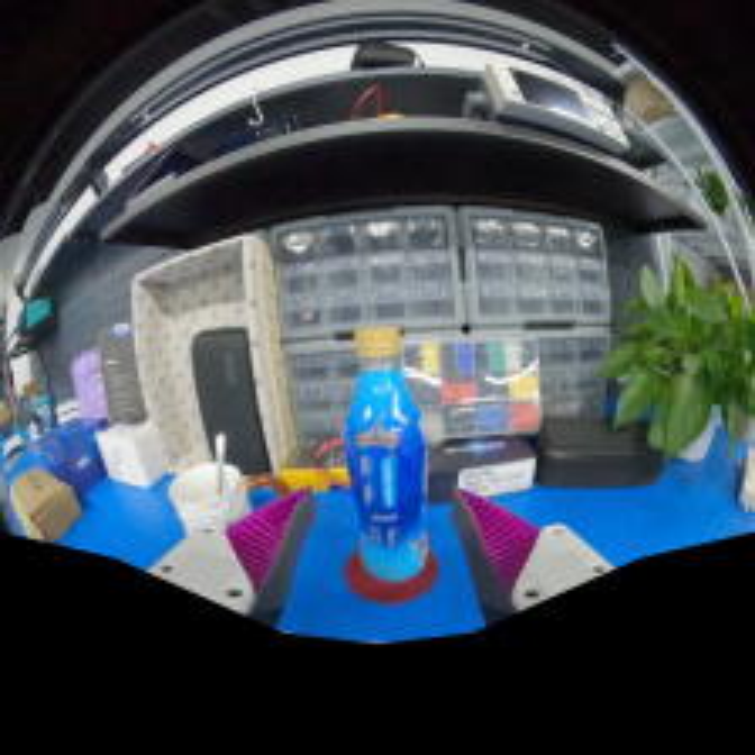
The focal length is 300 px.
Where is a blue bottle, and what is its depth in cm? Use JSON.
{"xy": [382, 443], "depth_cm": 18.1}
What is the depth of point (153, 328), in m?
0.391
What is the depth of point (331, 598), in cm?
20.4
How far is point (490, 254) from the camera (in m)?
0.384
